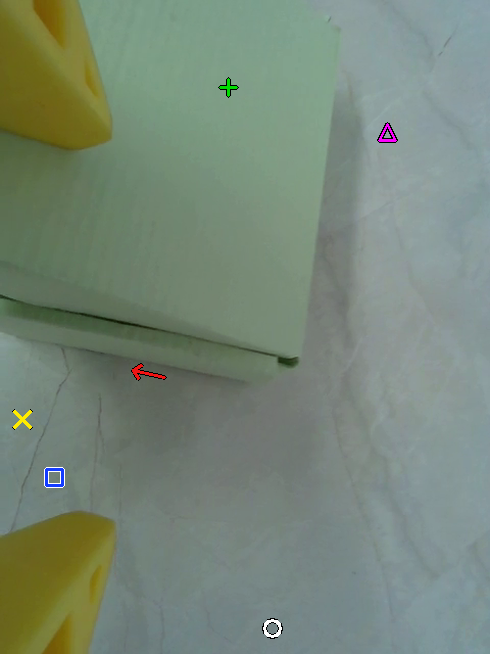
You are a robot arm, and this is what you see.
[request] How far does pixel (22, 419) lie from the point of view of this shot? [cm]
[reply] approximately 15.2 cm
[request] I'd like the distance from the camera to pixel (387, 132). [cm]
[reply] approximately 21.1 cm
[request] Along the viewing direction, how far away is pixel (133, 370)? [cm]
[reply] approximately 16.2 cm
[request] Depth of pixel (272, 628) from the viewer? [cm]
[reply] approximately 15.1 cm
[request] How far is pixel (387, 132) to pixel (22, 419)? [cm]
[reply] approximately 21.9 cm
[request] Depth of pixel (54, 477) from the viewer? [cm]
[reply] approximately 14.9 cm
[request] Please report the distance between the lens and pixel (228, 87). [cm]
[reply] approximately 13.0 cm
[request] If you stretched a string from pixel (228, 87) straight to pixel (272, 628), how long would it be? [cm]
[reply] approximately 19.5 cm
